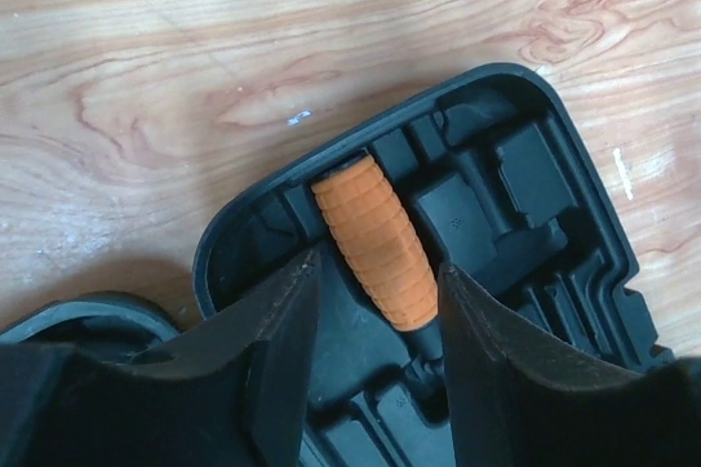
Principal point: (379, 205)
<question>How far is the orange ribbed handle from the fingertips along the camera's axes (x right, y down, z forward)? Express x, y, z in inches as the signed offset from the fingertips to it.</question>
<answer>(-0.1, -0.5, 0.8)</answer>
